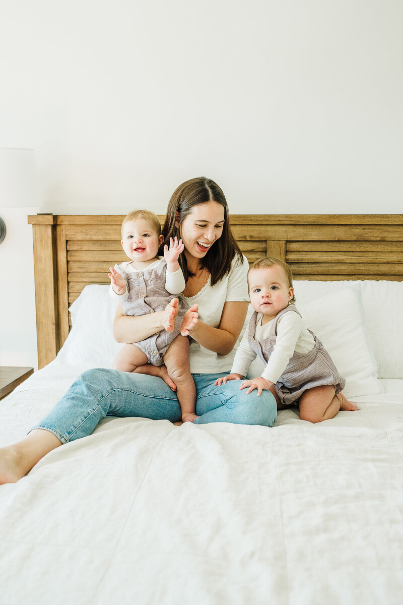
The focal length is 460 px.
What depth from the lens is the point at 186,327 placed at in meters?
1.36

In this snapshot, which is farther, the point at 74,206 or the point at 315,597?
the point at 74,206

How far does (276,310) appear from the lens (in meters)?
1.42

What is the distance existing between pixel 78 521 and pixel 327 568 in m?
0.41

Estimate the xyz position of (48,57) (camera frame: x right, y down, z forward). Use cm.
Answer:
(-74, -118, 221)

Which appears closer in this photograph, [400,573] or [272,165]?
[400,573]

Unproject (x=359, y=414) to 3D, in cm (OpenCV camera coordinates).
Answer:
(48, 34, 141)

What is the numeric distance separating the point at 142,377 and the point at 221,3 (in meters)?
1.76

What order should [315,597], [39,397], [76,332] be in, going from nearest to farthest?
1. [315,597]
2. [39,397]
3. [76,332]

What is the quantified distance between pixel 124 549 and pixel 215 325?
916 mm

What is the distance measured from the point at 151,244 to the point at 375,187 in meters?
1.21

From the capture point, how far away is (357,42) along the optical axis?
2.08 meters

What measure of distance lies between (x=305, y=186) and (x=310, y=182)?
0.03 metres

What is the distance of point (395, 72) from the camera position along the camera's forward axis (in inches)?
82.4

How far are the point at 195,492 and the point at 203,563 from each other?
19 cm

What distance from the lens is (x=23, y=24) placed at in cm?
220

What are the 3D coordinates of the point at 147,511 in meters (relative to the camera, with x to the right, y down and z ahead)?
(-0.09, 0.37, 0.81)

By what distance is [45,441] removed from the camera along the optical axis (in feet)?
3.46

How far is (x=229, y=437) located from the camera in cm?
112

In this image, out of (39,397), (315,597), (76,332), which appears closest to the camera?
(315,597)

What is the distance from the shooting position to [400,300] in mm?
1867

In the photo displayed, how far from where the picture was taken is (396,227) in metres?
2.10

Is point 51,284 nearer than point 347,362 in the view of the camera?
No
